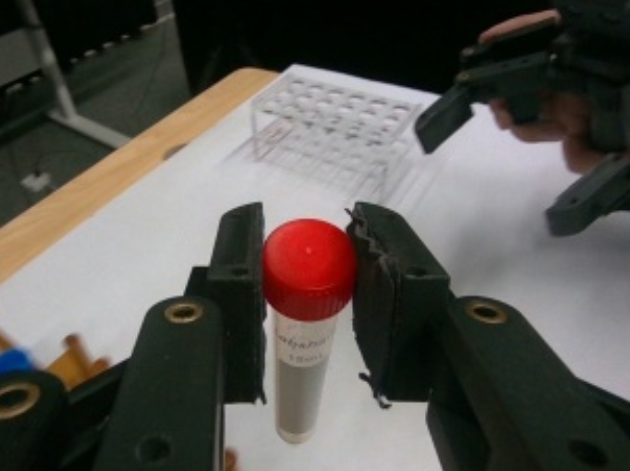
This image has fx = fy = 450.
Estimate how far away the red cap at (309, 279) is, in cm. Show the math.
Actual size ≈ 2.1 cm
Endpoints: (309, 219), (309, 319)
Size in the image = 319 − 219 = 100 px
Distance from the camera = focal length × actual size / size in the image = 450 × 2.1 / 100 = 9.4 cm
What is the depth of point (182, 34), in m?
1.52
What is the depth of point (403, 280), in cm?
7.2
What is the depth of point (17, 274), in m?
0.41
